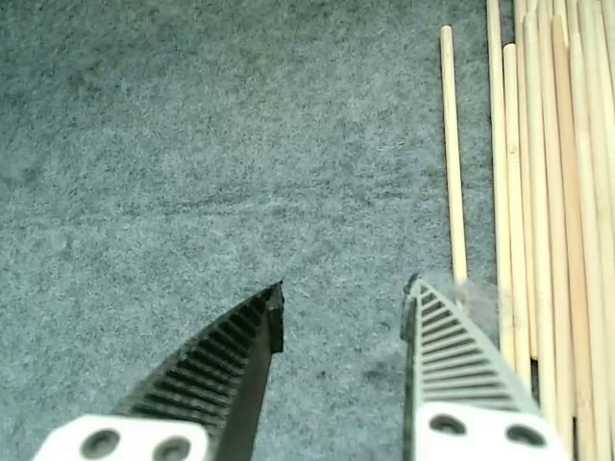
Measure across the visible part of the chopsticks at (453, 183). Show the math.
Actual span: about 12.3 cm
Edge pixels: (444, 26), (460, 280)
Span in the image = sqrt((460 - 444)^2 + (280 - 26)^2) = 255 px
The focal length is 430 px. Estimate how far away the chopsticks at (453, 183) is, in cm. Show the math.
Distance = focal length * actual span / span in the image = 430 * 12.3 / 255 = 20.7 cm
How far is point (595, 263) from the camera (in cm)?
17.2
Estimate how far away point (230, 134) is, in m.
0.234
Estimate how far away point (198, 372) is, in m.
0.094
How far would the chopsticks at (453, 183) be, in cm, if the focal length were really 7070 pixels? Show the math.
Distance = focal length * actual span / span in the image = 7070 * 12.3 / 255 = 341.0 cm
